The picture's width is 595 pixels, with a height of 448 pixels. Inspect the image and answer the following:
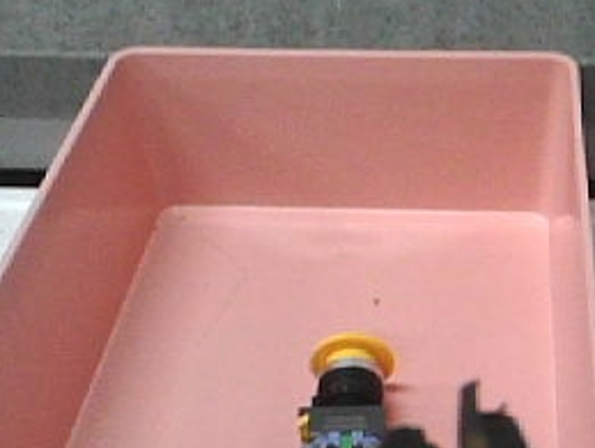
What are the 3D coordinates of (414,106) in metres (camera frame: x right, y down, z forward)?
(0.061, -0.061, 0.583)

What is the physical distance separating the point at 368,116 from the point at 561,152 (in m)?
0.104

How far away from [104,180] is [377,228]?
148 mm

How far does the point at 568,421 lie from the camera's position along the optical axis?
0.456 meters

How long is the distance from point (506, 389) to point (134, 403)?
0.173m

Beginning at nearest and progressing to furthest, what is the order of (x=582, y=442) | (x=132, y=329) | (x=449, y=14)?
(x=582, y=442), (x=132, y=329), (x=449, y=14)

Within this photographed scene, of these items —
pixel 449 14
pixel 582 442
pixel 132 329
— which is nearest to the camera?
pixel 582 442

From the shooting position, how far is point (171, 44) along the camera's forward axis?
615 millimetres

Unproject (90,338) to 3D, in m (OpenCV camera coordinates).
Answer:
(-0.096, 0.054, 0.552)

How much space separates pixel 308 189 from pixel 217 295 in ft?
0.268

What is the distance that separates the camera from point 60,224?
1.715 feet

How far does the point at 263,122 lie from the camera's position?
23.78 inches

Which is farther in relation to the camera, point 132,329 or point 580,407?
point 132,329

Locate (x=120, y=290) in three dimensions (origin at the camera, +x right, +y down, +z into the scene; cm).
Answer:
(-8.8, 3.3, 58.8)

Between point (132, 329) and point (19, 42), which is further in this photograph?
point (19, 42)

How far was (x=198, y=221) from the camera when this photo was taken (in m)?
0.639

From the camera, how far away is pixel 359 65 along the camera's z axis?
1.878ft

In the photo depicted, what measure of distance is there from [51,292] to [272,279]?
127 millimetres

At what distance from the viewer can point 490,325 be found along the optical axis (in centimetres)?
55.4

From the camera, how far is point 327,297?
0.582 meters

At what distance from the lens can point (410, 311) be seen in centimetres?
56.7

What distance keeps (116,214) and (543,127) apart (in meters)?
0.223
